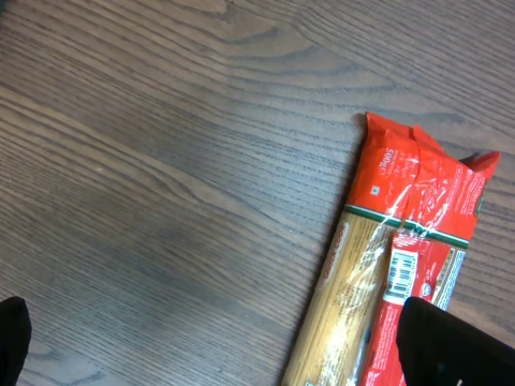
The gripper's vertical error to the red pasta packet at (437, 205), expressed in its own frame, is 2.8cm down.
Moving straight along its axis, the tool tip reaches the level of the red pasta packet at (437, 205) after 11.9cm.
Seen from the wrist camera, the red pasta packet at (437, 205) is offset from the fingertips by 14.2cm right.
